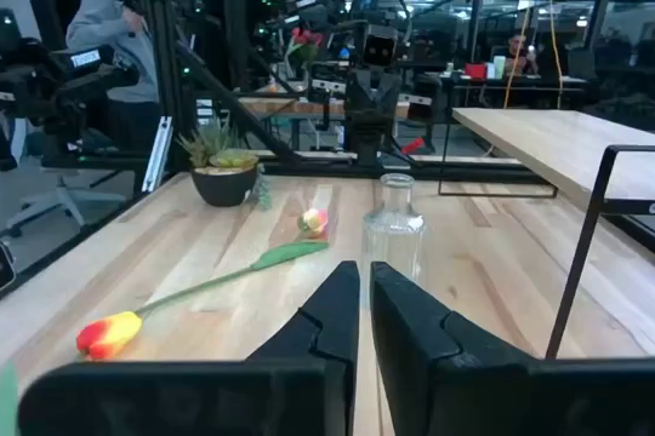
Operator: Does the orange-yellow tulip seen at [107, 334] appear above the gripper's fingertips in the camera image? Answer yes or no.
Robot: No.
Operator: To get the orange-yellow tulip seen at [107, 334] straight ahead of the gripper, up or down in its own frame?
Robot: Shift down.
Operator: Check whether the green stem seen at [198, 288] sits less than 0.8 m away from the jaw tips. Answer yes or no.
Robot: yes
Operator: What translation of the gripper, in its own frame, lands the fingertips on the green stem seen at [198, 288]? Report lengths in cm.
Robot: Shift 15.1 cm to the left, 15.7 cm down and 25.3 cm forward.
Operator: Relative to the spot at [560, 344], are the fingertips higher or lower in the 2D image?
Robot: In the 2D image, the fingertips appear higher than the spot at [560, 344].
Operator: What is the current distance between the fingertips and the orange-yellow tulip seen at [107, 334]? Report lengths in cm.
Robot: That's about 30.1 cm.
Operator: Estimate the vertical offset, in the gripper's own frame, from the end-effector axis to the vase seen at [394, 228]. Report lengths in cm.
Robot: In the end effector's frame, the vertical correction needed to align with the vase seen at [394, 228] is 7.3 cm down.
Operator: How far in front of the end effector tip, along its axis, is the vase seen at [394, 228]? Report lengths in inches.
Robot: About 8.4 in, forward only.
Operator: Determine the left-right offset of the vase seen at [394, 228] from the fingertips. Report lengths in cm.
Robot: It's 4.0 cm to the right.
